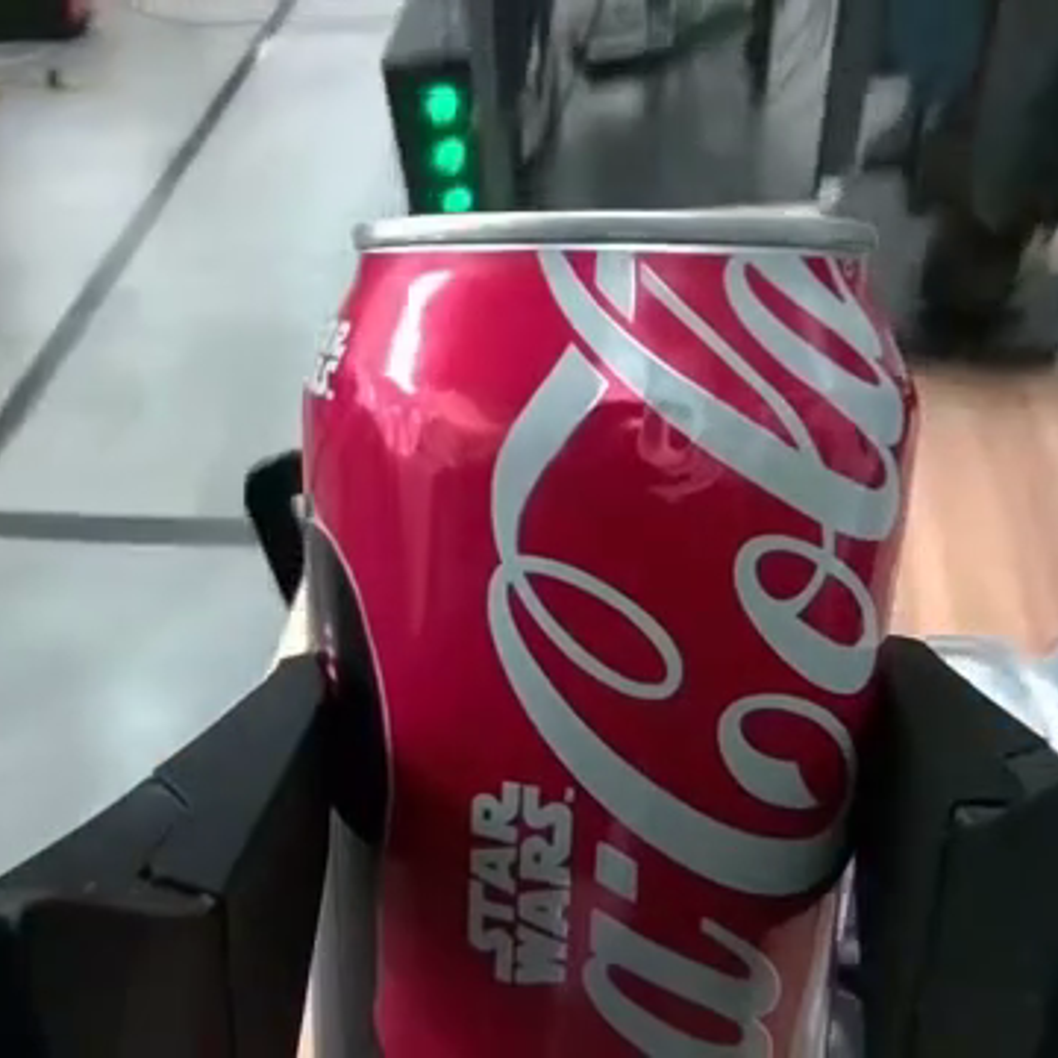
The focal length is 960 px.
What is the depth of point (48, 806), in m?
1.54
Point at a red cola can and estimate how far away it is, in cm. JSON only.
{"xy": [615, 401], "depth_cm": 7.8}
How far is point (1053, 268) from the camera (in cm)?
61.4
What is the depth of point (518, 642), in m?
0.08
